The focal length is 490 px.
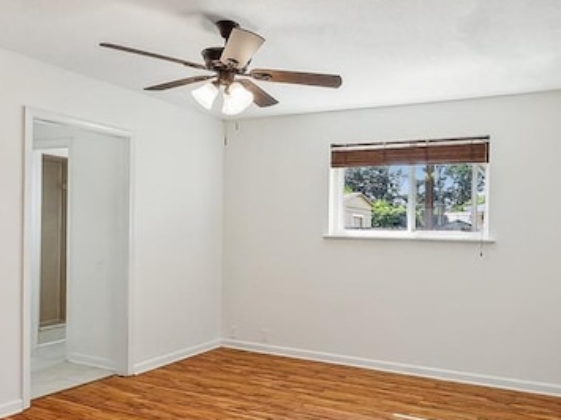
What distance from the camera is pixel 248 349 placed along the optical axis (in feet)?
17.4

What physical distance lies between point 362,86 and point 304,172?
1.28 meters

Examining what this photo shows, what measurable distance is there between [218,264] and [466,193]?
2.75 m

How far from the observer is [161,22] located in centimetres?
303

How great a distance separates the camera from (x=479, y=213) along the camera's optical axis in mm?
4187

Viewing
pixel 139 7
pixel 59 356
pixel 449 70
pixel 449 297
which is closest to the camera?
pixel 139 7

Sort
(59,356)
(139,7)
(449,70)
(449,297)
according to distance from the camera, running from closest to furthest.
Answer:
(139,7) < (449,70) < (449,297) < (59,356)

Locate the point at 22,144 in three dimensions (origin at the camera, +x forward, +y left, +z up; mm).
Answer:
(3797, 1786, 450)

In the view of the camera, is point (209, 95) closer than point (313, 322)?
Yes

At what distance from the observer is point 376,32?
9.69 ft

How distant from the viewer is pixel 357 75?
3.76 m

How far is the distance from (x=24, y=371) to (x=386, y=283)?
295cm

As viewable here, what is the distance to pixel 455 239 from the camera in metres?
4.18

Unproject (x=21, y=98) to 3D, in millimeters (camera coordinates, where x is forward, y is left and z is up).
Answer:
(3778, 1778, 766)

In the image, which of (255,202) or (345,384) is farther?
(255,202)

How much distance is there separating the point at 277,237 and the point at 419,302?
164 cm

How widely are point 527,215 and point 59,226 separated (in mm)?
5057

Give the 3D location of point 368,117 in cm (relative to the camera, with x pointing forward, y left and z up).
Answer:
(472, -86, 88)

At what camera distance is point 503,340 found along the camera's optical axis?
12.9 ft

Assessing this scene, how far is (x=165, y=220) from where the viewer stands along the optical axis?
489cm

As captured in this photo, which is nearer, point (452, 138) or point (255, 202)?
point (452, 138)

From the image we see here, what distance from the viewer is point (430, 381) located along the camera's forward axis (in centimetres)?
414

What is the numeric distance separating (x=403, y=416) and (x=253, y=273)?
2400 millimetres
